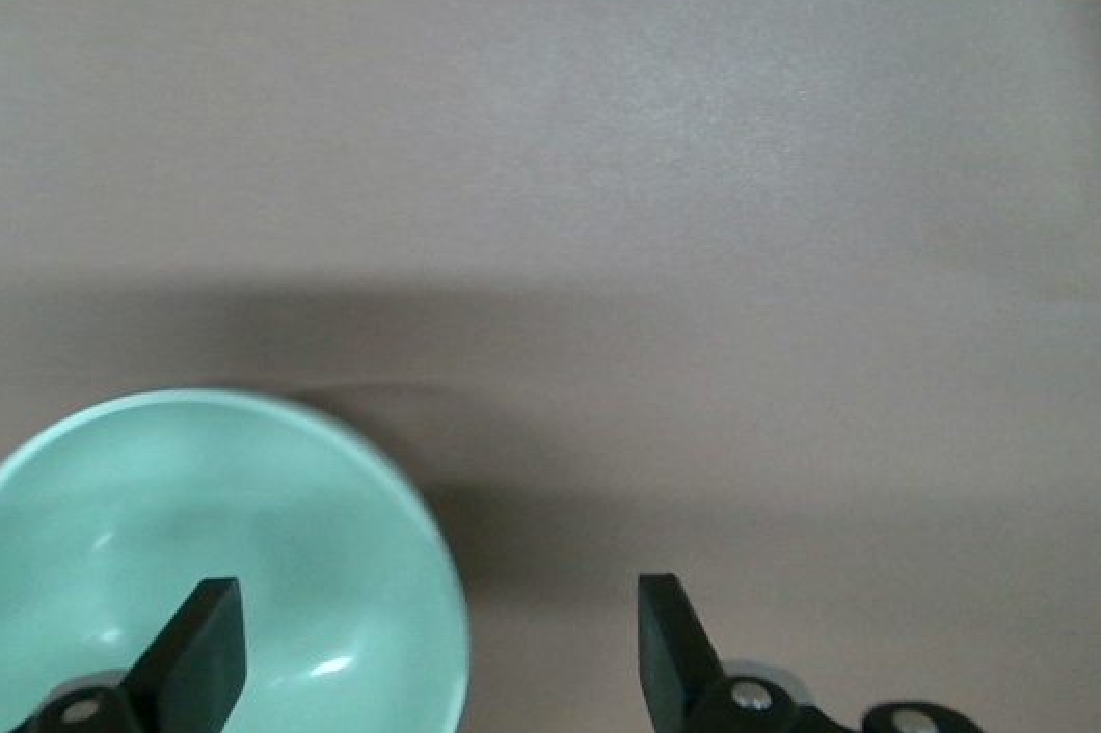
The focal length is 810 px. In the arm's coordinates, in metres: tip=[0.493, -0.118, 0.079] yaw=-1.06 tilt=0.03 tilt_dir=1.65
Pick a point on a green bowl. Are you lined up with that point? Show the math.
Green bowl: pixel (287, 563)
Spot straight below the gripper: (463, 474)
Offset right in the image: about -0.054 m
Offset up in the image: about -0.026 m
Image right, in the arm's axes = (cos(yaw), sin(yaw)) = (cos(-1.06), sin(-1.06)) = (0.489, -0.872)
Image up, in the arm's axes = (-sin(yaw), cos(yaw)) = (0.872, 0.489)
Move = offset right * image right + offset up * image up = -0.054 * (0.489, -0.872) + (-0.026) * (0.872, 0.489) = (-0.049, 0.034) m
Goal = tip + move = (0.493, -0.118) + (-0.049, 0.034) = (0.444, -0.084) m
Length of the move = sqrt((-0.049)^2 + 0.034^2) = 0.060 m
Lined up (within 0.02 m)? 0.060 >= 0.02, so no
